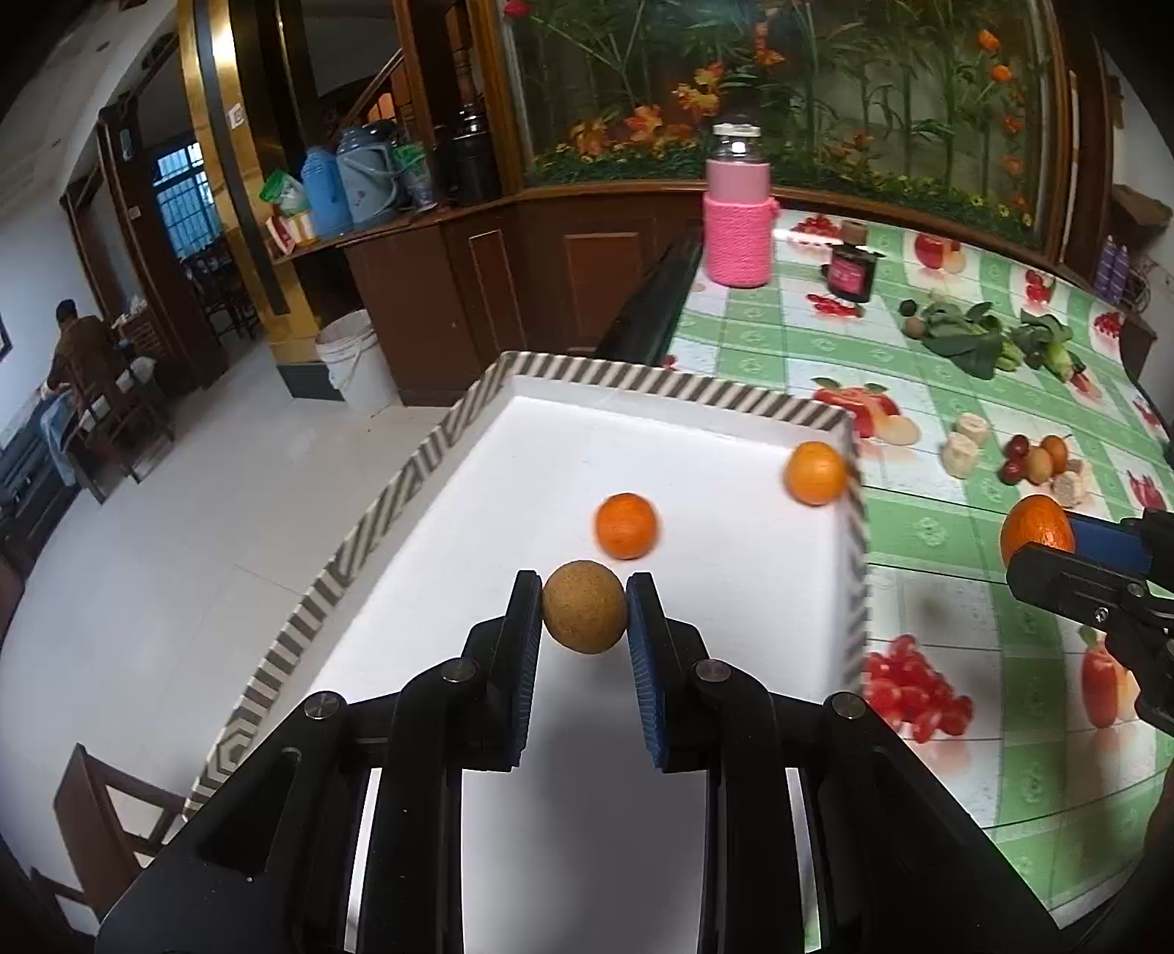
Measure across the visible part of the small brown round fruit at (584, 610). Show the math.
True span ≈ 2.5 cm
Edge pixels: (584, 560), (584, 653)
Apparent span = 653 − 560 = 93 px
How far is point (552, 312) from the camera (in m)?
1.449
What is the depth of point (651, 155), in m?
1.030
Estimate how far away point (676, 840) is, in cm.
12.3
